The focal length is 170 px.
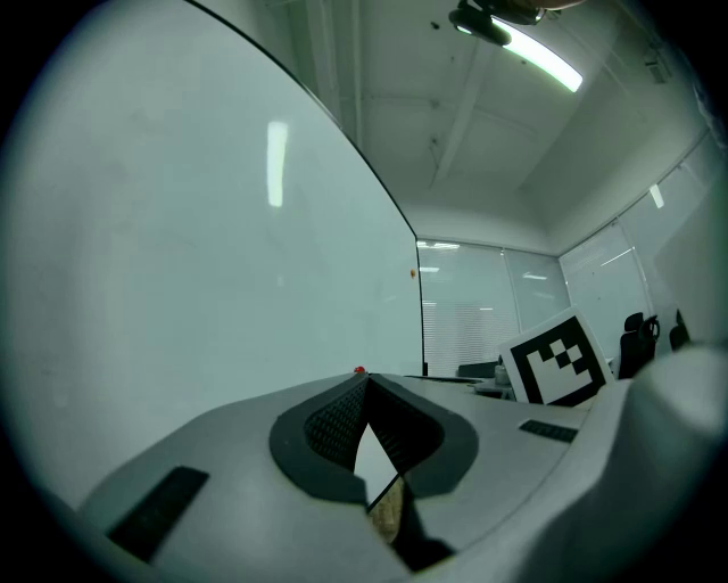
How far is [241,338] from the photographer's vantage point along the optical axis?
141 mm

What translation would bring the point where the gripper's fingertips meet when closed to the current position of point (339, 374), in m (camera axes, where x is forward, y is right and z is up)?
(0.137, -0.048, -0.075)

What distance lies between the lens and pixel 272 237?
0.18m

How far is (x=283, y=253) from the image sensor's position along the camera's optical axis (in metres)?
0.19

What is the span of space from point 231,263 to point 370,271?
0.27 metres

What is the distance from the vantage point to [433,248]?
6.358 feet

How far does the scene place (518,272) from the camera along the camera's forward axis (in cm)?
182.4

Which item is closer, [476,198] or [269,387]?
[269,387]

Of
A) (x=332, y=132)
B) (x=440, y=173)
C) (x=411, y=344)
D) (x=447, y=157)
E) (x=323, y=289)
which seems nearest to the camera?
(x=323, y=289)

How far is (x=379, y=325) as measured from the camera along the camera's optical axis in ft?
1.22

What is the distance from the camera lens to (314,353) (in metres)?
0.21

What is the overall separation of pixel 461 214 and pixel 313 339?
2497 mm

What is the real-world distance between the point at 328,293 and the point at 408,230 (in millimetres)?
579

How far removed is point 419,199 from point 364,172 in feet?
6.61

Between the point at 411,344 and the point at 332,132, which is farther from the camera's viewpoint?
the point at 411,344

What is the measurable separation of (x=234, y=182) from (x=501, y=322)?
7.744 ft

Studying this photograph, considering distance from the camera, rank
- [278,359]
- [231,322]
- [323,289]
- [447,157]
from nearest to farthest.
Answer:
1. [231,322]
2. [278,359]
3. [323,289]
4. [447,157]

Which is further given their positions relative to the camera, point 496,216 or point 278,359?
point 496,216

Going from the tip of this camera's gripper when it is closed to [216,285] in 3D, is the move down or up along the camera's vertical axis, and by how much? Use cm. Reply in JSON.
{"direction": "up", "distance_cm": 5.8}

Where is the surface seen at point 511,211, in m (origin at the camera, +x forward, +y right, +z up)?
(2.040, 2.247, 1.223)

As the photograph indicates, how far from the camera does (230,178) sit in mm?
137

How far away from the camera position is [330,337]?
0.24m

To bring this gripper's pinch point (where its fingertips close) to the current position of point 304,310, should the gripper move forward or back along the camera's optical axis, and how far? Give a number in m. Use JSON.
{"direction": "forward", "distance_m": 0.101}

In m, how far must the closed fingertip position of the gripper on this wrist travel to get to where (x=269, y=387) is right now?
0.13

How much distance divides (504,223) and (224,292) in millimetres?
2977

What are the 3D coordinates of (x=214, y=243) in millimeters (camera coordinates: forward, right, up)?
(127, -141, 44)

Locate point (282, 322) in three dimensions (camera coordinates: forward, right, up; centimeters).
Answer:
(18.2, -9.4, -3.7)
